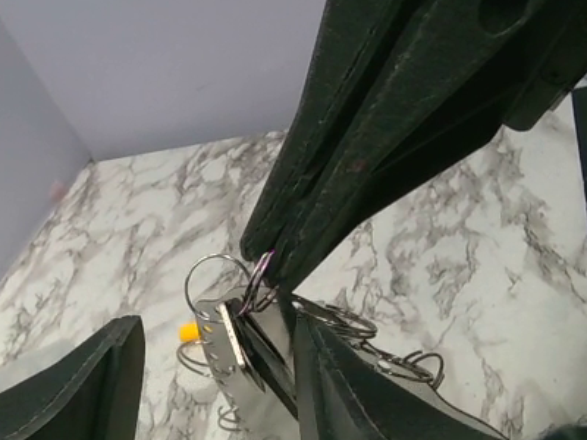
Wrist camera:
Camera distance of point (358, 200)?
[1] 15 centimeters [2] 27 centimeters
Answer: 1
Any idea how far point (468, 280) is from point (144, 398)?
[1] 195 centimeters [2] 106 centimeters [3] 57 centimeters [4] 31 centimeters
Answer: 4
Please report the distance between the lens and point (144, 398).
[1] 81 centimeters [2] 21 centimeters [3] 52 centimeters [4] 33 centimeters
Answer: 3
how about point (319, 235), is it farther than 30 centimeters from the camera
[1] No [2] Yes
Answer: 1
How much farther into the scene does point (298, 22) lie than point (486, 153)?
[1] 97 centimeters [2] 46 centimeters [3] 10 centimeters [4] 21 centimeters
Answer: 3
Find the depth of point (457, 198).
[1] 59 centimeters [2] 122 centimeters [3] 29 centimeters
Answer: 1
Distance of point (468, 280) from the lens?
[1] 51 centimeters [2] 77 centimeters [3] 34 centimeters
Answer: 1
